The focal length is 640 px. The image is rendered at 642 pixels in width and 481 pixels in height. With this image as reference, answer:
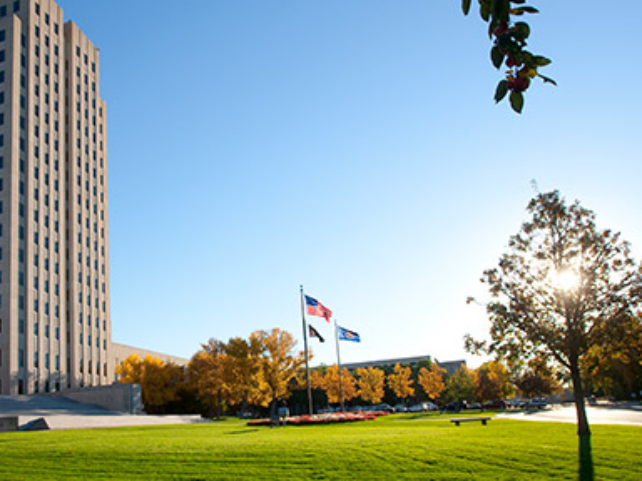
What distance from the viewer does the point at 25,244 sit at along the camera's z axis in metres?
67.3

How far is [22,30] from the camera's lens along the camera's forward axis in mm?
71682

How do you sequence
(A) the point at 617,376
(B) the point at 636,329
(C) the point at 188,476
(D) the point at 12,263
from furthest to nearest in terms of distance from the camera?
(A) the point at 617,376, (D) the point at 12,263, (B) the point at 636,329, (C) the point at 188,476

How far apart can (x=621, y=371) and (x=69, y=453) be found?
72.4 metres

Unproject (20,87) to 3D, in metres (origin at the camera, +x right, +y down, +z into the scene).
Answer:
(-35.21, -17.99, 70.35)

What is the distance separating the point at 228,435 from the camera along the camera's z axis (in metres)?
22.2

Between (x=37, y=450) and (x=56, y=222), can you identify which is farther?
(x=56, y=222)

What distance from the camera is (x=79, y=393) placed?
182 ft

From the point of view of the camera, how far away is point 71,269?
75.3m

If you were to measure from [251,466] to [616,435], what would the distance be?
13.6m

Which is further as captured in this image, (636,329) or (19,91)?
(19,91)

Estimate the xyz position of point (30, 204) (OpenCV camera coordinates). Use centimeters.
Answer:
(-3292, -406, 6864)

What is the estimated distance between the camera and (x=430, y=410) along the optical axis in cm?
7740

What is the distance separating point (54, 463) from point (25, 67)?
69125 mm

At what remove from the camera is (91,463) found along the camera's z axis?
13.8m

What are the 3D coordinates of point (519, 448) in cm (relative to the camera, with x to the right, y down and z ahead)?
(462, 494, 1624)

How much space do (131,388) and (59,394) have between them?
960 centimetres

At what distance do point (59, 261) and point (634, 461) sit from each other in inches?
2770

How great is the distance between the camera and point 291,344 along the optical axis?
175ft

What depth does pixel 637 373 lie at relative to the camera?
7659cm

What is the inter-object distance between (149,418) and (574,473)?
3845 centimetres

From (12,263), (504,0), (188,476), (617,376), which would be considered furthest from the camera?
(617,376)

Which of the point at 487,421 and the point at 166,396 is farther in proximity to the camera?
the point at 166,396
